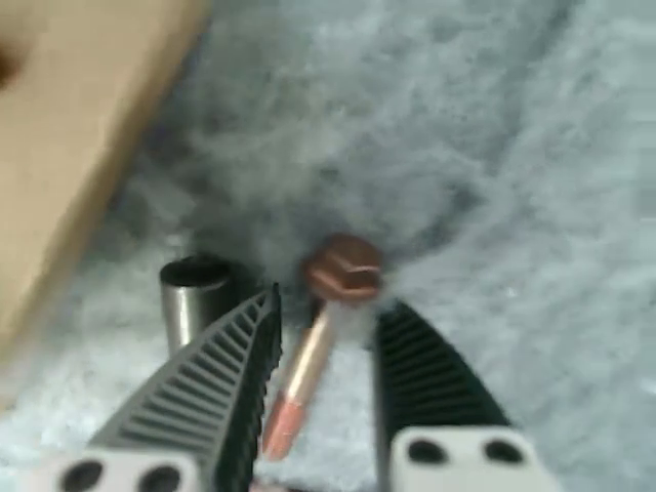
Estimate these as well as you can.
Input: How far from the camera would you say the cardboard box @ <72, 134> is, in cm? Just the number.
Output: 10.7
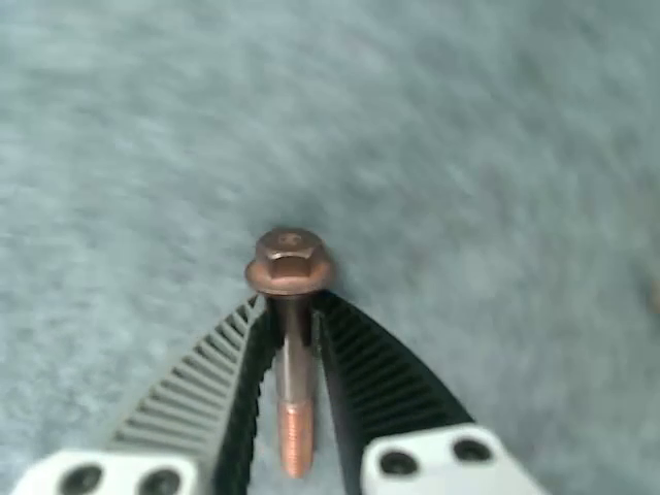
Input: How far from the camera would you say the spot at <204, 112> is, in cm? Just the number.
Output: 10.6
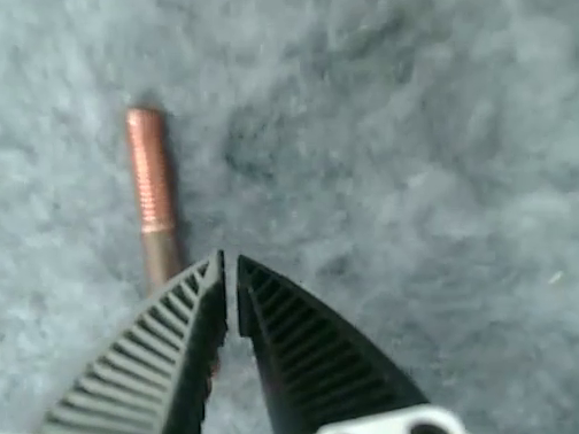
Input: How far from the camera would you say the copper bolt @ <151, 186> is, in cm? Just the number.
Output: 12.6
